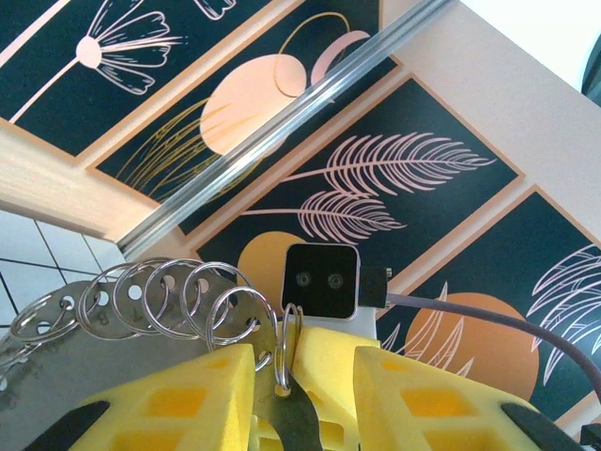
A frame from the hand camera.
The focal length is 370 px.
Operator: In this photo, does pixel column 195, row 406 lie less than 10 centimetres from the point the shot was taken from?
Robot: yes
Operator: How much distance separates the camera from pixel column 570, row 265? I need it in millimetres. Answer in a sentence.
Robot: The camera is separated from pixel column 570, row 265 by 671 millimetres.
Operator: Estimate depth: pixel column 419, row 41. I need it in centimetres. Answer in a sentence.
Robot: Pixel column 419, row 41 lies at roughly 82.9 centimetres from the camera.
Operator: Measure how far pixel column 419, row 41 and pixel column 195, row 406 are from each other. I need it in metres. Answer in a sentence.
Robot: Going straight from pixel column 419, row 41 to pixel column 195, row 406 covers 0.931 metres.
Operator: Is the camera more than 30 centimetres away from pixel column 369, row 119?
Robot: yes
